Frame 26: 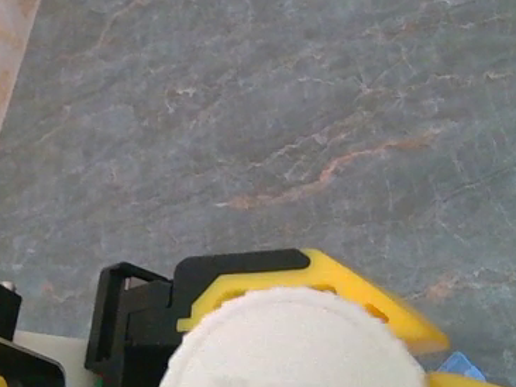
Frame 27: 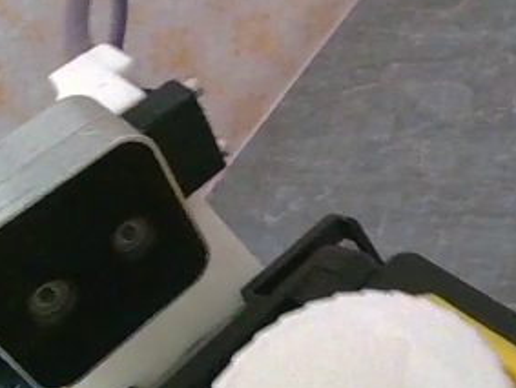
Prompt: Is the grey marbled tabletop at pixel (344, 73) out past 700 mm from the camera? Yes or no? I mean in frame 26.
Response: no

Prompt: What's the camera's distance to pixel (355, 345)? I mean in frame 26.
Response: 76 mm

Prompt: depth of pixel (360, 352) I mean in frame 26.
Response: 76 mm

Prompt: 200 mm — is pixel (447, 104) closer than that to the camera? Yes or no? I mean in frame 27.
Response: no

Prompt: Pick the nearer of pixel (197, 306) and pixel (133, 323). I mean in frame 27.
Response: pixel (133, 323)

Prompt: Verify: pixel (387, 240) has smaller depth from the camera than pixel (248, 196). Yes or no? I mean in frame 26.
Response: yes

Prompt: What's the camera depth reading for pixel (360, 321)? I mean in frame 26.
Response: 78 mm

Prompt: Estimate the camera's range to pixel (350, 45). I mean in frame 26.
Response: 427 mm

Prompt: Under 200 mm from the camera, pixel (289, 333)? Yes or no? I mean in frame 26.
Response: yes

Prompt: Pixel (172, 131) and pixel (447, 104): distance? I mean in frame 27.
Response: 467 mm

